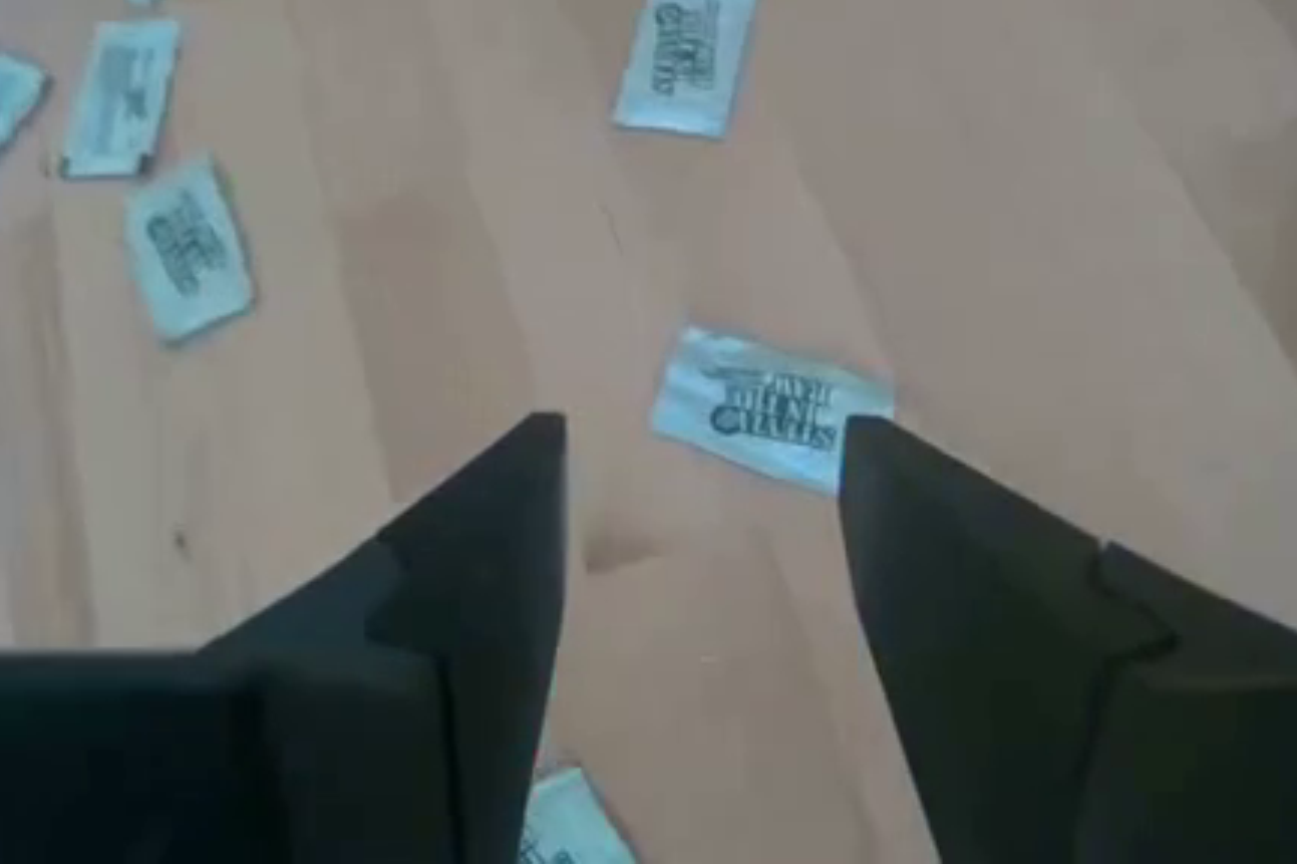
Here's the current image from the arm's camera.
Query: A vertical partition drawn in the image halfway between the small green packet at <188, 251> and the table packet at <756, 401> splits the picture in two. Which part holds the small green packet at <188, 251>: right or left?
Result: left
Query: After rotating the photo 90 degrees counterclockwise, is the table packet at <756, 401> higher or lower than the small green packet at <188, 251>?
Result: higher
Query: Suppose you tipped the photo onto its side so its top edge faced right. Which of the table packet at <756, 401> or the small green packet at <188, 251> would sit nearer the left edge?
Result: the table packet
